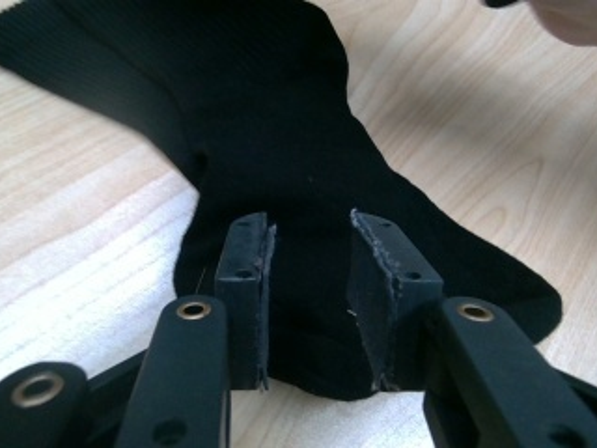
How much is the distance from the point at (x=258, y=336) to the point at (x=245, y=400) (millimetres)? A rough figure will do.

around 62 mm

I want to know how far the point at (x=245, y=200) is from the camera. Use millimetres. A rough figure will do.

around 158 mm

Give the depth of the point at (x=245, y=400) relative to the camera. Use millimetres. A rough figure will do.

around 127 mm

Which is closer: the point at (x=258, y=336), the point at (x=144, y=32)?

the point at (x=258, y=336)

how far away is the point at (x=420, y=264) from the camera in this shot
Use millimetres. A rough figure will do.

around 81 mm

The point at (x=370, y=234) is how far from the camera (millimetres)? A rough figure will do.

around 95 mm

